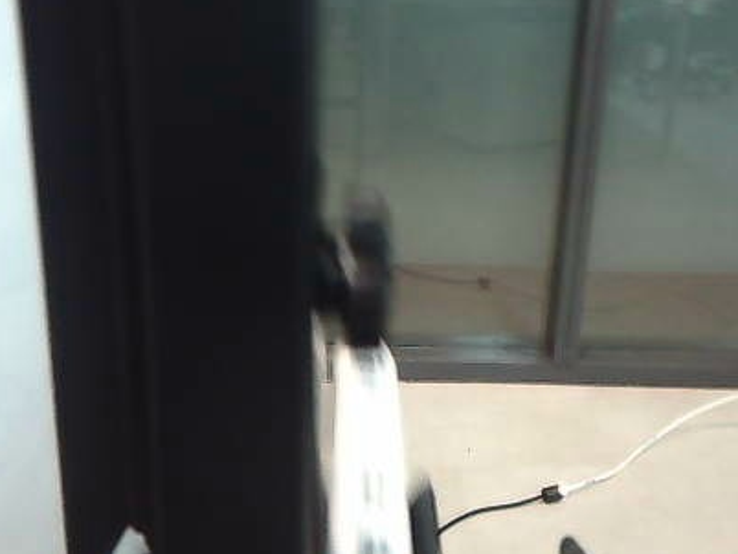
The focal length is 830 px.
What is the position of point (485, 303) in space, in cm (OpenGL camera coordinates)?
(23.9, -5.5, -170.3)

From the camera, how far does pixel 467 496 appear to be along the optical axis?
141.9cm

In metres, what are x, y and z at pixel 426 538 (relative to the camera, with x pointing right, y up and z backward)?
(0.010, -0.045, -0.148)

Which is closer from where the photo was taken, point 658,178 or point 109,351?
point 109,351

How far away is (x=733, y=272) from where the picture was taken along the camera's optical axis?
165.2 cm

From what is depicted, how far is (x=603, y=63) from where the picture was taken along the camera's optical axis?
1464 millimetres

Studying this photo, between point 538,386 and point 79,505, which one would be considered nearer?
point 79,505

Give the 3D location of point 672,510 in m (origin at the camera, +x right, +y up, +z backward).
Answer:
(0.509, -0.392, -1.397)

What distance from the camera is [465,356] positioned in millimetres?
1710

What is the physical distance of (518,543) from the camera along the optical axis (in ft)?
4.367

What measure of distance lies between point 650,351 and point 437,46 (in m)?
0.779

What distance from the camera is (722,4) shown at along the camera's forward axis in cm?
143.0

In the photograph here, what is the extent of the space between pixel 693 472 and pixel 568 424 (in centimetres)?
23.6

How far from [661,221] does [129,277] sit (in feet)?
5.323

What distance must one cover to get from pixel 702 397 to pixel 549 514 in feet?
1.710

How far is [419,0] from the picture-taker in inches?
57.26

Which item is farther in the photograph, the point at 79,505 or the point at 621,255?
the point at 621,255

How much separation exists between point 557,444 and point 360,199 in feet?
1.942

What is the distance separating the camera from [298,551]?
122mm

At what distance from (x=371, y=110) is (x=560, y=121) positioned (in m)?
0.356

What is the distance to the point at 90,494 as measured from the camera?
0.123 m
